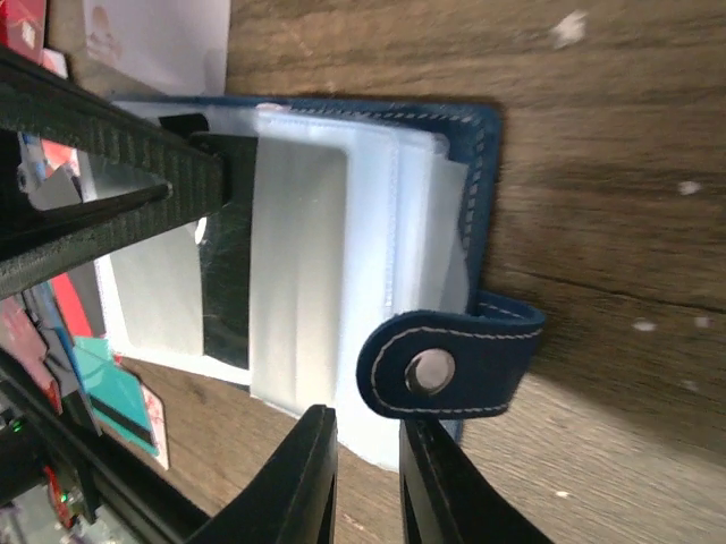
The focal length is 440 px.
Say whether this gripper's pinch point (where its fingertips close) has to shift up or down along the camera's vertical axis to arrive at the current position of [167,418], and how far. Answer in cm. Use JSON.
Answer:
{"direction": "down", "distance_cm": 4.6}

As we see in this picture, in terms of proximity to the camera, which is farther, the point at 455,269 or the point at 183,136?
the point at 183,136

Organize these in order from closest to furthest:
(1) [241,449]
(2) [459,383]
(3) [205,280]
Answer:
1. (2) [459,383]
2. (3) [205,280]
3. (1) [241,449]

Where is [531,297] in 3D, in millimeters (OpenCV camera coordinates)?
(38, 6, 99)

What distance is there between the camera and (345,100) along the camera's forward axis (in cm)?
11.2

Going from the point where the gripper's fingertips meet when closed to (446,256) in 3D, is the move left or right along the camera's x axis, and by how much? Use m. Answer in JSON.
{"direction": "right", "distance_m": 0.018}

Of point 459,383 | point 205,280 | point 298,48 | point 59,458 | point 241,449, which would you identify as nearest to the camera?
point 459,383

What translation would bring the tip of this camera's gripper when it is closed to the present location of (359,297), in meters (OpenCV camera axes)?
(-0.002, -0.028, 0.020)

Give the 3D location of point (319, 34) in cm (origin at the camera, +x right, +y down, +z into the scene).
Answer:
(-1.1, -6.0, 11.2)

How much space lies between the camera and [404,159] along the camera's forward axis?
0.097 metres

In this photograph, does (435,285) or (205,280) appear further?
(205,280)

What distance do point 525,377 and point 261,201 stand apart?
86 mm

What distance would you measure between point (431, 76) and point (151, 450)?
10.48 inches

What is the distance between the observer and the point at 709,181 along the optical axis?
0.074 meters

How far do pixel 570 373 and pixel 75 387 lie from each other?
343 mm

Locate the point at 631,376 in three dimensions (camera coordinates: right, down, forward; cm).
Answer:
(5.6, 2.2, 9.1)

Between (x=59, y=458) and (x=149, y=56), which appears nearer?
(x=149, y=56)

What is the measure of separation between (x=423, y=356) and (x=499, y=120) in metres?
0.052

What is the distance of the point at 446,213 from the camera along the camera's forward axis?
0.097m

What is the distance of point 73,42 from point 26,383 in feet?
1.174

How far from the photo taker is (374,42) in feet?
0.340

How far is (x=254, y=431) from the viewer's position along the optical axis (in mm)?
188

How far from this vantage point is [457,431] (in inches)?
4.76

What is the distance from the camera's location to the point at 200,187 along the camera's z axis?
0.126 metres

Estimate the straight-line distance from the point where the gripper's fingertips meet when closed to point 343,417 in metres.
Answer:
0.037

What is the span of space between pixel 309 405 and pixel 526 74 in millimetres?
108

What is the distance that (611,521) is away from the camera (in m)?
0.102
